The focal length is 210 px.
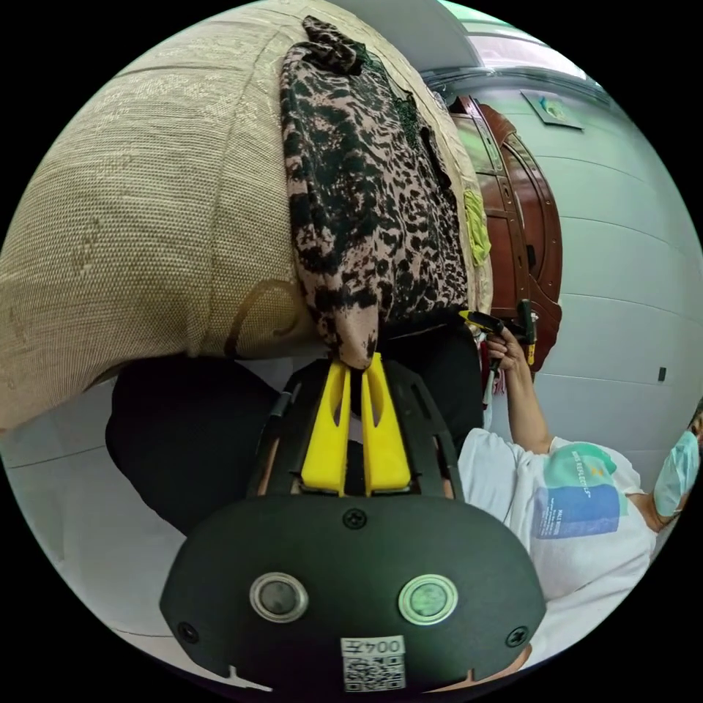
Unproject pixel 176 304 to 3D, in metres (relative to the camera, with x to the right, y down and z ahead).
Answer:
(-0.088, -0.026, 0.077)

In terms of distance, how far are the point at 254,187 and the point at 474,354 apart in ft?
2.390

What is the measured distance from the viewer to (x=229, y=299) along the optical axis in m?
0.099

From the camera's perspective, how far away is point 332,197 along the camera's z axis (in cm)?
11.7

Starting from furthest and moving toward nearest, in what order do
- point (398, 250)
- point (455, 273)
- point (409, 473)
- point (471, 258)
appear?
point (471, 258)
point (455, 273)
point (398, 250)
point (409, 473)

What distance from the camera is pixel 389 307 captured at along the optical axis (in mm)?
202

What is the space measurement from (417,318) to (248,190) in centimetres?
25.6

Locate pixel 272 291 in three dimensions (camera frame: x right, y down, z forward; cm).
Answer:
(-5.0, -4.1, 11.6)

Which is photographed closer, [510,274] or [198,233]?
[198,233]

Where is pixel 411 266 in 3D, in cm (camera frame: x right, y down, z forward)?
(6.5, -10.9, 22.7)

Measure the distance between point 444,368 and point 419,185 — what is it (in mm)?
468

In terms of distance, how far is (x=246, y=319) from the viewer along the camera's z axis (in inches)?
4.53

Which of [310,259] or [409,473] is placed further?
[310,259]

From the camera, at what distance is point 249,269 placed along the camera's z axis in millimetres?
98

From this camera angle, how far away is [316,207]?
104 millimetres

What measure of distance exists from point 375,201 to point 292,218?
0.348 feet

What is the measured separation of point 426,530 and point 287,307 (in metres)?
0.135

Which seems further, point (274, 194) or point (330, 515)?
point (274, 194)

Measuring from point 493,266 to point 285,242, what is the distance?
1.457m

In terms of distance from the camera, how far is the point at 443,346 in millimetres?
598

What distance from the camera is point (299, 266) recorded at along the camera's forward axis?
11.7cm

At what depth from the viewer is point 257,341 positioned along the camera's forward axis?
5.33 inches

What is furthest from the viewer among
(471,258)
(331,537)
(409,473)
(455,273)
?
(471,258)
